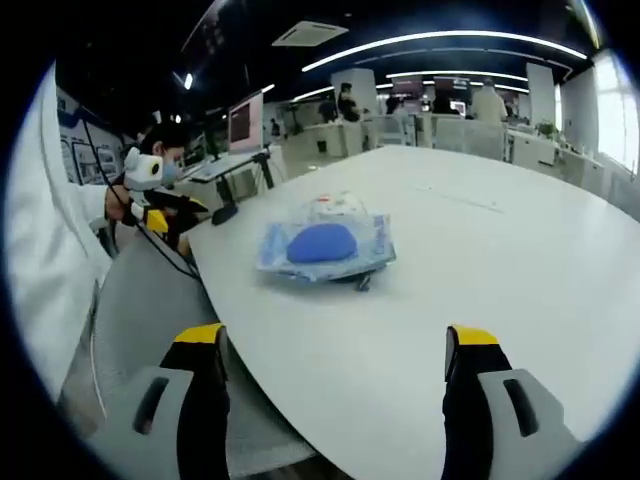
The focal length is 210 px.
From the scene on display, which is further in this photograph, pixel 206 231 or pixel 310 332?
pixel 206 231

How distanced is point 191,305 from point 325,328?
24.6 cm

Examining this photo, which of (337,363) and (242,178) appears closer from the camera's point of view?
(337,363)

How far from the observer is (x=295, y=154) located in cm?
482.7

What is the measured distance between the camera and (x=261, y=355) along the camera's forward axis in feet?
0.733

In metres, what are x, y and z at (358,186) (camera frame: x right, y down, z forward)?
(0.086, -0.148, 0.650)

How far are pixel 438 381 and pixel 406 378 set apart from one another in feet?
0.118

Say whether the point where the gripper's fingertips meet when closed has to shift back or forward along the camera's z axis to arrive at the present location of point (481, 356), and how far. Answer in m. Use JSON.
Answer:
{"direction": "back", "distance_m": 0.066}

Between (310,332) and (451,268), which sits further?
(451,268)

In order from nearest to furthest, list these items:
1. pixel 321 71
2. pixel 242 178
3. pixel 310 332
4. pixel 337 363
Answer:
pixel 337 363, pixel 310 332, pixel 242 178, pixel 321 71

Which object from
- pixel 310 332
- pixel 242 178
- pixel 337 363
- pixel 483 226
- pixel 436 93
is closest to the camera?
pixel 337 363

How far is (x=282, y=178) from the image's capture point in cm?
216.2

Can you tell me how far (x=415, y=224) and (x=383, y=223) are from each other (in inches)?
5.32

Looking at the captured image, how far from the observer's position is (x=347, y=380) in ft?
0.608

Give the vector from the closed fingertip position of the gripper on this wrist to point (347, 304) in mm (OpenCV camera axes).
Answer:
(11, 42, 152)

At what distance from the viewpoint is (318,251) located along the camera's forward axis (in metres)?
0.315

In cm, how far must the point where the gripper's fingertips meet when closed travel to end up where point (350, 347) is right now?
12.2

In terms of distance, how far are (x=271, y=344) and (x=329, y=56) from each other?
17.349 ft

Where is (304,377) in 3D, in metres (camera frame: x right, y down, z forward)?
(-0.030, 0.160, 0.194)

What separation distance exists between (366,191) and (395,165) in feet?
0.984

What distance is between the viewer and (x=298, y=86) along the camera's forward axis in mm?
4366

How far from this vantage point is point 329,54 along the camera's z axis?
3460 millimetres

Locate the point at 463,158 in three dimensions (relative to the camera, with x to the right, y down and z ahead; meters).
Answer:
(0.623, -0.354, 0.811)

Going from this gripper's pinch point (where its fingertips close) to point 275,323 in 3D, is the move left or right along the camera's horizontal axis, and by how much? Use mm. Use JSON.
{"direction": "left", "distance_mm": 88}

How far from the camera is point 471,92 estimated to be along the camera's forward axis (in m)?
2.153

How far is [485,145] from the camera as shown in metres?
0.911

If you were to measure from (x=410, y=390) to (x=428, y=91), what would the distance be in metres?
3.950
